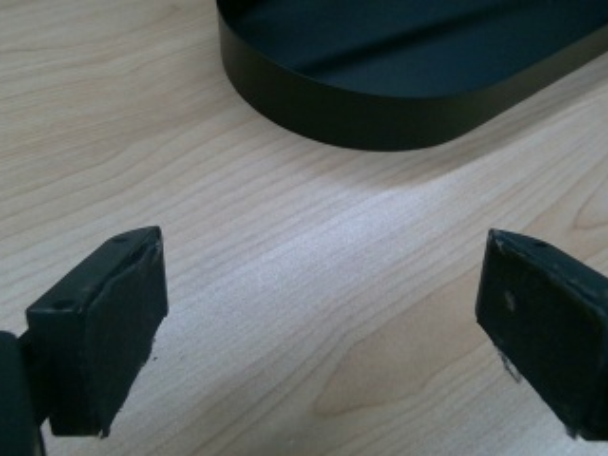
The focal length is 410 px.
**Question:** I need the actual distance from the point at (306, 171) to the point at (588, 342), not the on-screen one.
Options: 5 inches | 10 inches
**Answer:** 5 inches

**Question:** camera to the point at (145, 417) distance pls
Options: 9 inches | 2 inches | 5 inches | 1 inch
**Answer:** 5 inches

**Question:** Work out how far the point at (306, 171) is from the camera's viewpoint.
Options: 10 inches | 20 inches | 14 inches | 7 inches
**Answer:** 7 inches

**Question:** How far back from the lens is the point at (92, 141)?
Options: 7 inches | 5 inches | 3 inches | 10 inches
**Answer:** 7 inches

**Question:** Does the point at (126, 430) or the point at (377, 118) sit farther from the camera?
Options: the point at (377, 118) | the point at (126, 430)
**Answer:** the point at (377, 118)

**Question:** Estimate the extra distance from the camera to the point at (371, 342) compared with the point at (588, 342).
Options: 10 inches | 20 inches | 3 inches | 5 inches
**Answer:** 3 inches

**Question:** Using depth, how far is the point at (92, 141) from the point at (371, 342)?
Options: 3 inches | 1 inch | 6 inches | 2 inches
**Answer:** 6 inches

